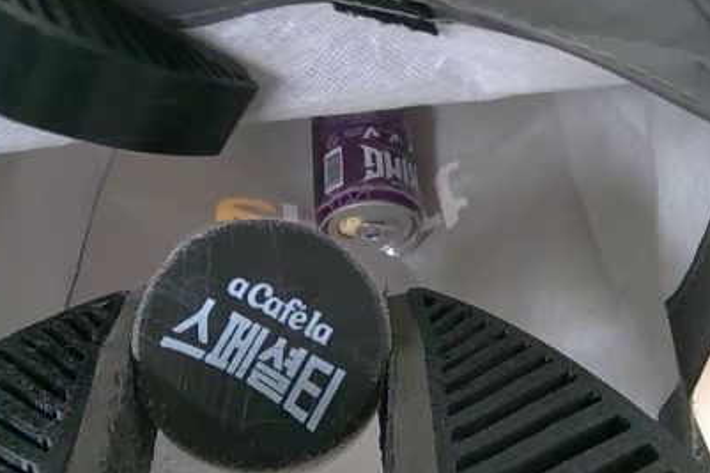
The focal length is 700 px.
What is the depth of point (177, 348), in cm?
10.0
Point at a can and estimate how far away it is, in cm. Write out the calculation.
Pixel: (367, 190)
Edges: (314, 186), (416, 181)
Apparent span = sqrt((416 - 314)^2 + (186 - 181)^2) = 102 px
Real span: about 5.4 cm
Depth = focal length * real span / apparent span = 700 * 5.4 / 102 = 37.1 cm
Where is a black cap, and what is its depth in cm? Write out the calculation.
Pixel: (261, 332)
Edges: (133, 345), (390, 345)
Apparent span = 390 - 133 = 257 px
Real span: about 3.7 cm
Depth = focal length * real span / apparent span = 700 * 3.7 / 257 = 10.1 cm
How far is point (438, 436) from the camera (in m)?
0.082
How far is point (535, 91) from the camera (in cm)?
18.2
